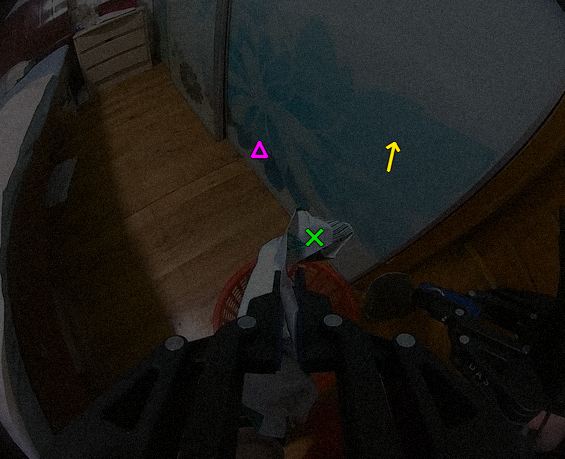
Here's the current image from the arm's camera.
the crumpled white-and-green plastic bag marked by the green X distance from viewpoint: 13.1 cm
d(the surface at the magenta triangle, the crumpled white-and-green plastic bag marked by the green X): 65.3 cm
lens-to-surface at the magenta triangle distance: 72.1 cm
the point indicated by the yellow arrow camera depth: 33.0 cm
